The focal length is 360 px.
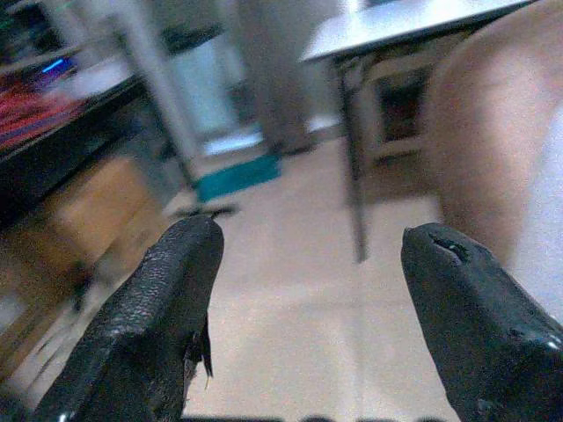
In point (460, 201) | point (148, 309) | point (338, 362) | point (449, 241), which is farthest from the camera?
point (338, 362)

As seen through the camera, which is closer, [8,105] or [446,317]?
[446,317]

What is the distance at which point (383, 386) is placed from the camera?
874 mm

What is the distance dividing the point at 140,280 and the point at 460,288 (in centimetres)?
6.2

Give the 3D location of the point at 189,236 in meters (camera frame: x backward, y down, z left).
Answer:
(-0.080, 0.006, 0.022)

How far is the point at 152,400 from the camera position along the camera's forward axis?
0.063 meters

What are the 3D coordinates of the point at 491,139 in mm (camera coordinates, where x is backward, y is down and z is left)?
(-505, -103, -291)

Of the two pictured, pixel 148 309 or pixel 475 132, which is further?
pixel 475 132

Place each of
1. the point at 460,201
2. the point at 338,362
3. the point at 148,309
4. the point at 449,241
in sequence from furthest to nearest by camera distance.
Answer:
the point at 338,362 → the point at 460,201 → the point at 449,241 → the point at 148,309

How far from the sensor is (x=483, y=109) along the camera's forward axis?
1.744 ft

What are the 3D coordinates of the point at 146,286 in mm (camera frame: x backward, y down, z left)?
(-65, 14, 26)

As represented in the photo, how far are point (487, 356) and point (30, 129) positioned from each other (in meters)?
1.216

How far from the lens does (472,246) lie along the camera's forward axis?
0.078 meters

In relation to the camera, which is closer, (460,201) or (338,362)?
(460,201)

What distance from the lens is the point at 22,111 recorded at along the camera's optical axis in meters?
0.971

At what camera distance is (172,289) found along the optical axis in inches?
2.57

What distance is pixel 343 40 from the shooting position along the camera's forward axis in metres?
0.915

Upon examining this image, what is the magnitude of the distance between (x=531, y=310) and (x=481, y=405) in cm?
2.0

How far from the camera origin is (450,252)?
0.254 feet

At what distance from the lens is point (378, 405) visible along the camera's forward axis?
84.4 centimetres

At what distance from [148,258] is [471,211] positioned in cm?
49.5

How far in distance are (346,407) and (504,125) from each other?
710mm

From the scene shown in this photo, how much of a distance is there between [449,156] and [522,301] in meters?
0.497
